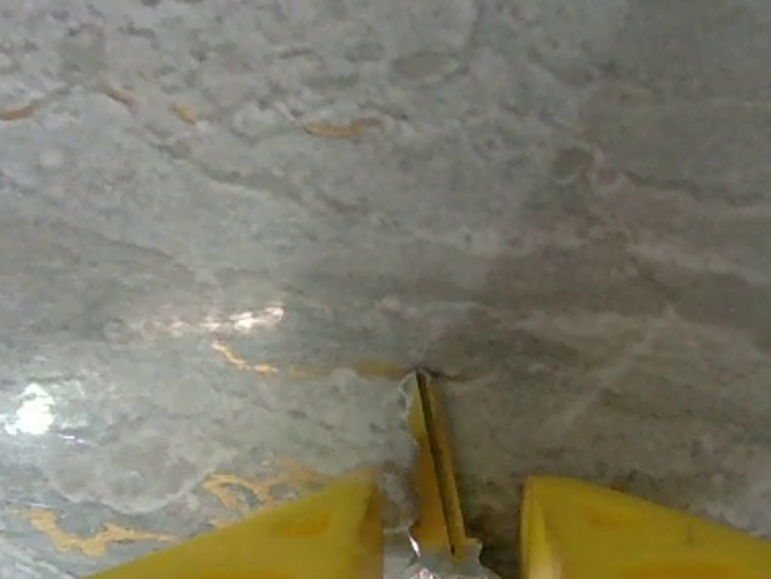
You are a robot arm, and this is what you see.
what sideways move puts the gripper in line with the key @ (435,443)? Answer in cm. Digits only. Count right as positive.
-0.3

